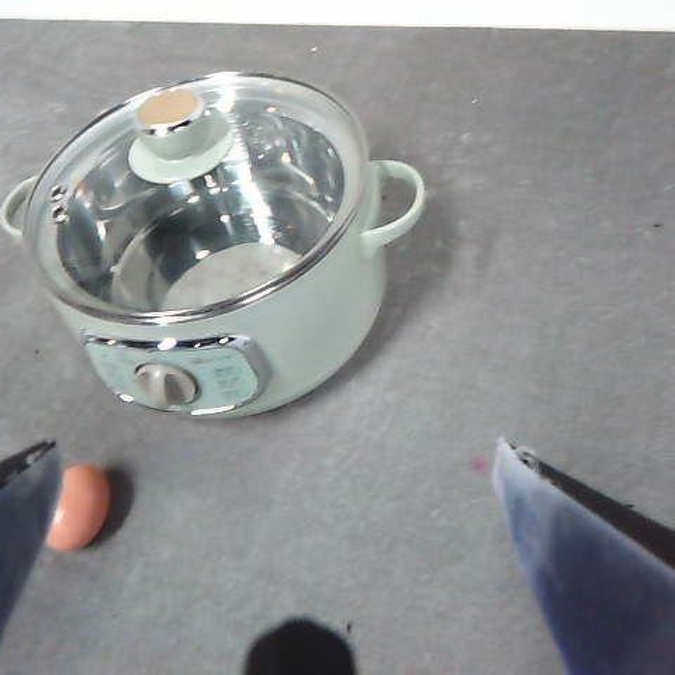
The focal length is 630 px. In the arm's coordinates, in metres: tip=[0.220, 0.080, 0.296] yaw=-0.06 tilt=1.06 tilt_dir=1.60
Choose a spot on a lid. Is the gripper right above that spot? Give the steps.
Lid: pixel (207, 189)
Going straight down, the gripper lands: below the picture
Offset right in the picture ≈ -0.105 m
Offset up in the picture ≈ 0.366 m
Picture right, in the arm's axes = (cos(yaw), sin(yaw)) = (cos(-0.06), sin(-0.06)) = (0.998, -0.060)
Picture up, in the arm's axes = (-sin(yaw), cos(yaw)) = (0.060, 0.998)
Move = offset right × picture right + offset up × picture up = -0.105 × (0.998, -0.060) + 0.366 × (0.060, 0.998) = (-0.083, 0.372) m
New position = tip + move = (0.220, 0.080) + (-0.083, 0.372) = (0.137, 0.452) m
Distance to move = √((-0.083)² + 0.372²) = 0.381 m
Lined up (within 0.02 m)? 0.381 ≥ 0.02, so no
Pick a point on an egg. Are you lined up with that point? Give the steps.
Egg: pixel (82, 506)
Going straight down, the gripper lands: below the picture
Offset right in the picture ≈ -0.178 m
Offset up in the picture ≈ 0.113 m
Picture right, in the arm's axes = (cos(yaw), sin(yaw)) = (cos(-0.06), sin(-0.06)) = (0.998, -0.060)
Picture up, in the arm's axes = (-sin(yaw), cos(yaw)) = (0.060, 0.998)
Move = offset right × picture right + offset up × picture up = -0.178 × (0.998, -0.060) + 0.113 × (0.060, 0.998) = (-0.171, 0.123) m
New position = tip + move = (0.220, 0.080) + (-0.171, 0.123) = (0.049, 0.203) m
Distance to move = √((-0.171)² + 0.123²) = 0.211 m
Lined up (within 0.02 m)? 0.211 ≥ 0.02, so no
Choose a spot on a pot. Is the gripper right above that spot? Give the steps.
Pot: pixel (201, 232)
Going straight down, the gripper lands: below the picture
Offset right in the picture ≈ -0.117 m
Offset up in the picture ≈ 0.355 m
Picture right, in the arm's axes = (cos(yaw), sin(yaw)) = (cos(-0.06), sin(-0.06)) = (0.998, -0.060)
Picture up, in the arm's axes = (-sin(yaw), cos(yaw)) = (0.060, 0.998)
Move = offset right × picture right + offset up × picture up = -0.117 × (0.998, -0.060) + 0.355 × (0.060, 0.998) = (-0.095, 0.361) m
New position = tip + move = (0.220, 0.080) + (-0.095, 0.361) = (0.125, 0.441) m
Distance to move = √((-0.095)² + 0.361²) = 0.373 m
Lined up (within 0.02 m)? 0.373 ≥ 0.02, so no
